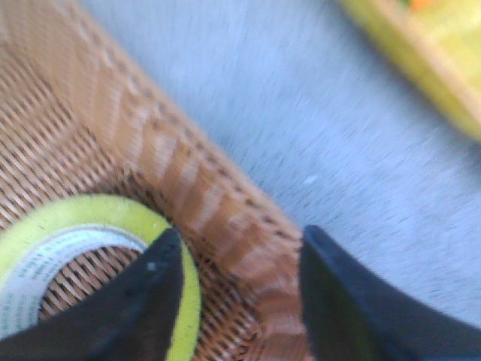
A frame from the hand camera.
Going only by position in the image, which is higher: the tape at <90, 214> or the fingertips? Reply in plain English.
In the image, the tape at <90, 214> appears higher than the fingertips.
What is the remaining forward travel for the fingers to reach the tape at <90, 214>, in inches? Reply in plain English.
Moving straight along its axis, the tool tip reaches the level of the tape at <90, 214> after 3 in.
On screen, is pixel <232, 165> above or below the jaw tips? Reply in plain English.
In the photo, pixel <232, 165> is above the jaw tips.
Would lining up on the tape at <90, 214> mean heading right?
no
